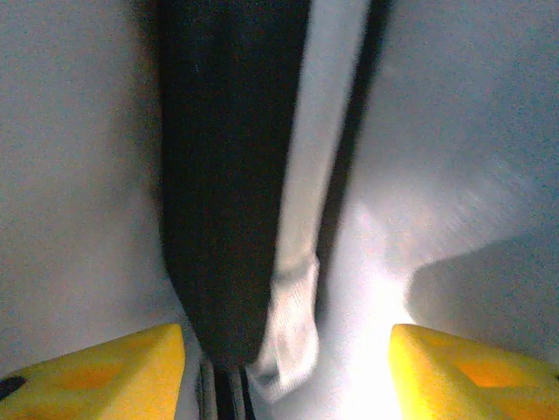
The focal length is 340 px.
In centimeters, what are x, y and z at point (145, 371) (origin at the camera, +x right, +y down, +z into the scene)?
(-2.8, 3.3, 7.0)

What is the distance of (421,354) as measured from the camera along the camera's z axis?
0.07 metres

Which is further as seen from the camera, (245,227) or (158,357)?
(245,227)

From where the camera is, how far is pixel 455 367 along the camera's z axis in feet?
0.22

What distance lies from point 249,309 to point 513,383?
2.95 inches

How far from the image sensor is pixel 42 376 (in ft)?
0.21

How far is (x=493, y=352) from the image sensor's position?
7.2cm

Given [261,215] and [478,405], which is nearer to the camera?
[478,405]

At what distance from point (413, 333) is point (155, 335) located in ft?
0.20

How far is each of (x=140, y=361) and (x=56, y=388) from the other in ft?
0.05

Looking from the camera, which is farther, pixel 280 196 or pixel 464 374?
pixel 280 196

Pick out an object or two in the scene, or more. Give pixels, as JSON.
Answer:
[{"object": "white strip", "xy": [293, 324]}]

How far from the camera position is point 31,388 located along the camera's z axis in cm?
6.1

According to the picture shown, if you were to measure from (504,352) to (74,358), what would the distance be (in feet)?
0.30

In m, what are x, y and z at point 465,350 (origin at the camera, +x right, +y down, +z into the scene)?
(0.040, 0.029, 0.073)

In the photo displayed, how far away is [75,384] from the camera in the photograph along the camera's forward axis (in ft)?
0.23

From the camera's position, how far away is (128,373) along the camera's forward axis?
66mm

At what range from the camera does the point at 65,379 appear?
0.07 metres
